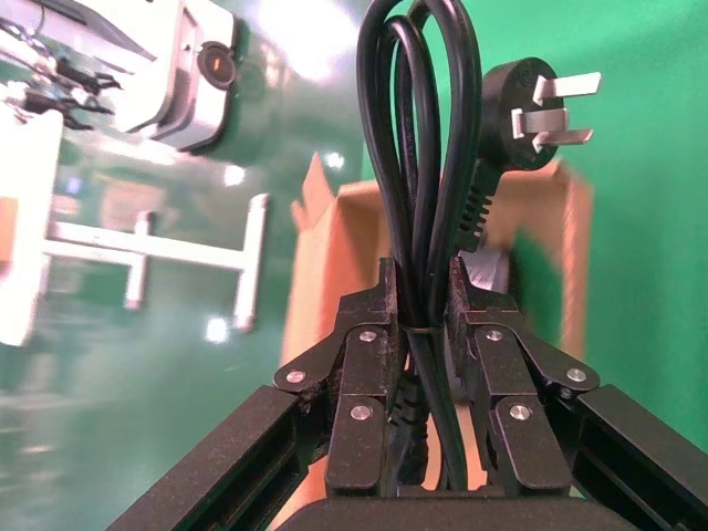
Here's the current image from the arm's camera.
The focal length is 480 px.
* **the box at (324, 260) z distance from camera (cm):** 38.0
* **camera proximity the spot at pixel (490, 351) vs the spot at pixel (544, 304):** spot at pixel (490, 351)
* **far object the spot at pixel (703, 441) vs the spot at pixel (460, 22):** spot at pixel (703, 441)
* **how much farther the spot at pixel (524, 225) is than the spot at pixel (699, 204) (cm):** 6.4
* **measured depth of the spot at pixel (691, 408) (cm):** 24.8
